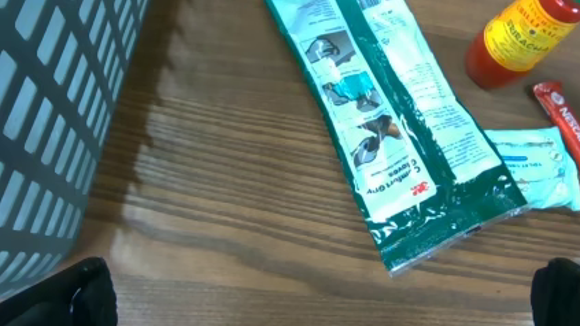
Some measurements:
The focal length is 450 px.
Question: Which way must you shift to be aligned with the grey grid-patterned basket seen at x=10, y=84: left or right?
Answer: left

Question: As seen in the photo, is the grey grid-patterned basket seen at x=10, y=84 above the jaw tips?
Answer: yes

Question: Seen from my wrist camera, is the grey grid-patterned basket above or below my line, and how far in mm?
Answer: up 4

